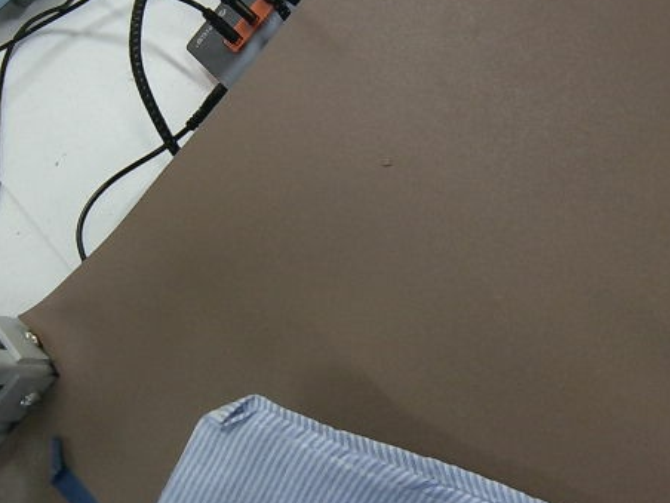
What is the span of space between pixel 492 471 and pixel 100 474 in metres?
0.158

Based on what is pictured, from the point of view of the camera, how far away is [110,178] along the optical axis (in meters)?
0.433

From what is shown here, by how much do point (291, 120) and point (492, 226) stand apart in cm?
9.3

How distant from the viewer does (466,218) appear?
0.247 m

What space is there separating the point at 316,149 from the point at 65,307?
0.424 feet

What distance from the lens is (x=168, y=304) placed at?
283 millimetres

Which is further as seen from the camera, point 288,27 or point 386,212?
point 288,27

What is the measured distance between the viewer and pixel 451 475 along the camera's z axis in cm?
22.7

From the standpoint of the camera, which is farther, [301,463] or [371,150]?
[371,150]

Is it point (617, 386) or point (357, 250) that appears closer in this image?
point (617, 386)

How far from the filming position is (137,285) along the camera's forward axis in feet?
0.951

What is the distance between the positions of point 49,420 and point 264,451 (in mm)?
111

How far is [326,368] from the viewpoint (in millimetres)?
255

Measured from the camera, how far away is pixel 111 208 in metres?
0.434

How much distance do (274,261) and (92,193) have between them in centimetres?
22.0

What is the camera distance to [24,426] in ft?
0.962

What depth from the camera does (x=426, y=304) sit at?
247 millimetres

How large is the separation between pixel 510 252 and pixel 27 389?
0.200 m

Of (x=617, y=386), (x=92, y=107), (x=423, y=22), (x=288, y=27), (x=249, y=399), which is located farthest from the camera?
(x=92, y=107)

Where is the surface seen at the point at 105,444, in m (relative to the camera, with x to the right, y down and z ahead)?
(-0.094, 0.079, 0.281)

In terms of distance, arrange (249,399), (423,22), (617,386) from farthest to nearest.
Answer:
(423,22) > (249,399) > (617,386)

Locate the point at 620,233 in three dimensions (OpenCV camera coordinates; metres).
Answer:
(0.095, -0.006, 0.228)

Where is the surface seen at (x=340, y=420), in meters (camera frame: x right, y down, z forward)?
(0.002, 0.061, 0.249)
